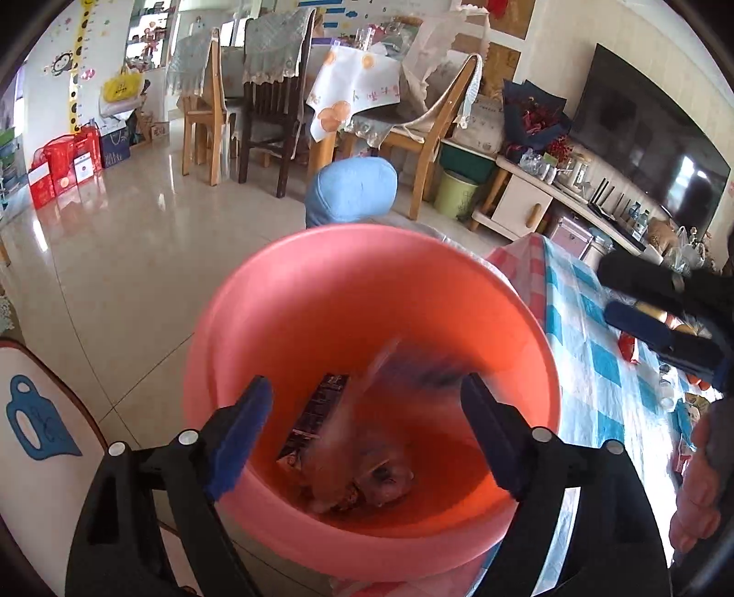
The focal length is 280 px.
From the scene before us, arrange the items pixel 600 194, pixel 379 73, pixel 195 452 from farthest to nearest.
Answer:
pixel 600 194, pixel 379 73, pixel 195 452

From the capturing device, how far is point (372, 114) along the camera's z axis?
1.13 meters

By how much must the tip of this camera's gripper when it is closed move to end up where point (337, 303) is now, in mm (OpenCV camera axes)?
(-25, -35, 95)

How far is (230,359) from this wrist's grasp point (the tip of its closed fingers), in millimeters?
75

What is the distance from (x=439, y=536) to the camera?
3.12 inches

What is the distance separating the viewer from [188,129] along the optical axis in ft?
3.88

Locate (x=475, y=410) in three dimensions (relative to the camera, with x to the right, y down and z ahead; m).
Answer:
(0.038, 0.038, 0.092)

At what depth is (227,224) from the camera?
1089 mm

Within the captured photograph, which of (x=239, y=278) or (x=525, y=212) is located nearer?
(x=239, y=278)

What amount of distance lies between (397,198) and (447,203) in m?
0.28

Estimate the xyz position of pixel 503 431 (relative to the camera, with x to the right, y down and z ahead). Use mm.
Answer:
(41, 39, 73)

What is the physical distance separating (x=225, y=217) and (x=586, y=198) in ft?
6.41

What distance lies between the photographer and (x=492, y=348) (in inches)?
8.19

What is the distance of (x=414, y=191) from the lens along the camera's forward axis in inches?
50.74

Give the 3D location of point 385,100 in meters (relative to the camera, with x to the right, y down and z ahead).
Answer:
(0.071, -0.896, 1.010)

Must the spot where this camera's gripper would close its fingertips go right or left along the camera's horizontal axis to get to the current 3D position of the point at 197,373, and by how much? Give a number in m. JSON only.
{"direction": "left", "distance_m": 0.075}

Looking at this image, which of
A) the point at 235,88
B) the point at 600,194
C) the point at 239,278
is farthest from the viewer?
the point at 600,194

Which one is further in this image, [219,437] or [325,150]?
[325,150]

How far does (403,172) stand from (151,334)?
1.67 meters

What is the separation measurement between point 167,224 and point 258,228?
47.8 cm

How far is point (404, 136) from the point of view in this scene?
1.12 meters

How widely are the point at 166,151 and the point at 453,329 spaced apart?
8.916 ft

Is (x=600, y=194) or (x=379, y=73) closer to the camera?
(x=379, y=73)

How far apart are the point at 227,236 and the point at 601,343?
1209 mm

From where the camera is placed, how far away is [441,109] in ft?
3.26

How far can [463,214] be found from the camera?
1.48 meters

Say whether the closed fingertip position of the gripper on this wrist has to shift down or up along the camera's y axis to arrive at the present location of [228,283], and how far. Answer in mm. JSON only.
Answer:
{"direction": "up", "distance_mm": 46}
